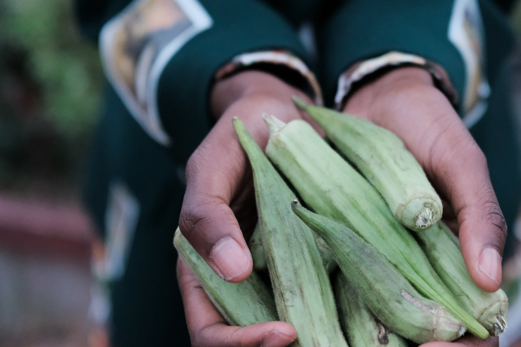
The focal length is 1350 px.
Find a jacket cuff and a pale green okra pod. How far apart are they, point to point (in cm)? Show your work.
Jacket cuff: at (385, 66), depth ≈ 73.5 cm
Pale green okra pod: at (303, 291), depth ≈ 64.9 cm
Difference across the image ≈ 12.6 cm
Depth difference = 73.5 - 64.9 = 8.6 cm
Total distance = √(difference across the image² + depth difference²) = √(12.6² + 8.6²) = 15.3 cm
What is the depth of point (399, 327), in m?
0.634
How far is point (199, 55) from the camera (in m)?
0.742
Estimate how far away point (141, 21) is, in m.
0.796
